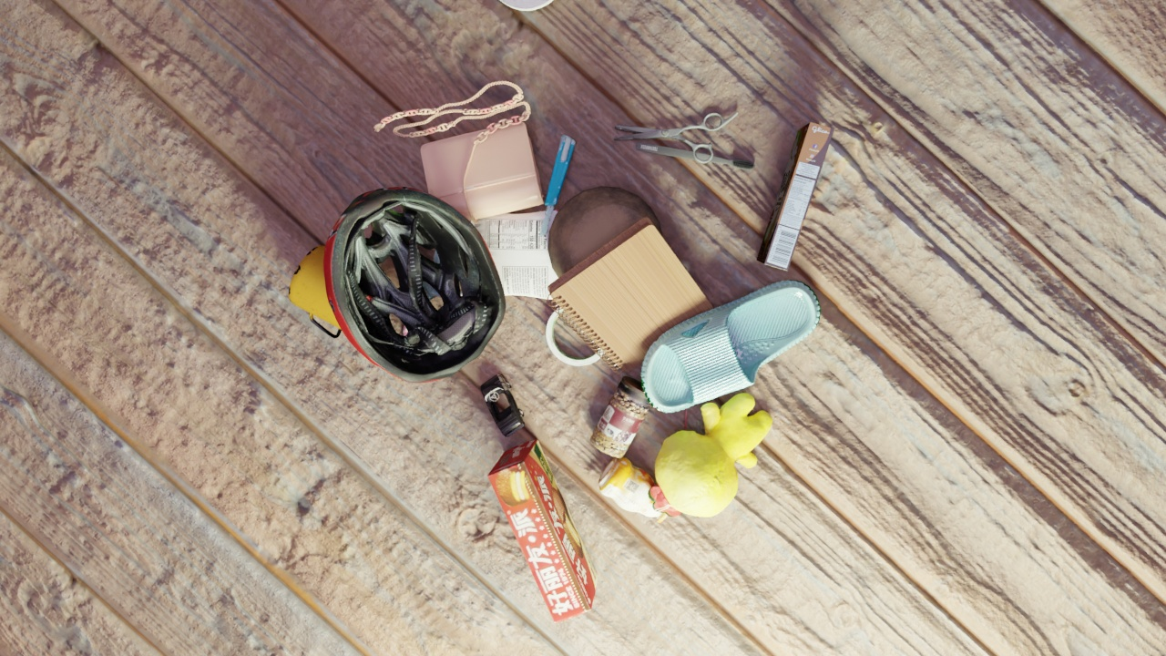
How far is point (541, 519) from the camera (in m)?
1.175
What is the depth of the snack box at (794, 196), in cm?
111.0
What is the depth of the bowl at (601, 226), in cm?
114.4
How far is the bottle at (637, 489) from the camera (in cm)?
121.0
